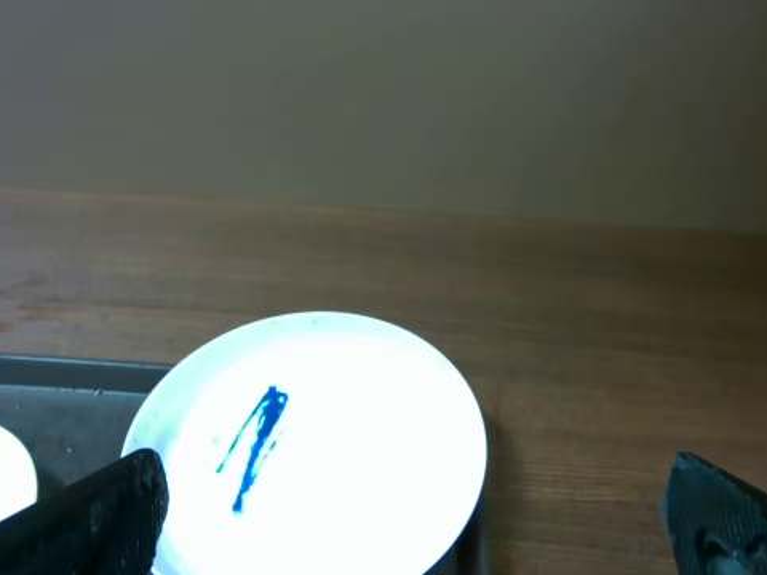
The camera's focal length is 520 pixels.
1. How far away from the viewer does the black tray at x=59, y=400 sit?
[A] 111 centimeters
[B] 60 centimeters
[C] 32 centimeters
C
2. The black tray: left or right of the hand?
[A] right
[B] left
B
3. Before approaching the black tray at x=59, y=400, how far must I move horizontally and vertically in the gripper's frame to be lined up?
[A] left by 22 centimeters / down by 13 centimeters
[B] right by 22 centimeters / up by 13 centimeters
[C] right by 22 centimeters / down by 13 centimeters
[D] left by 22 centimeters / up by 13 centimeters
A
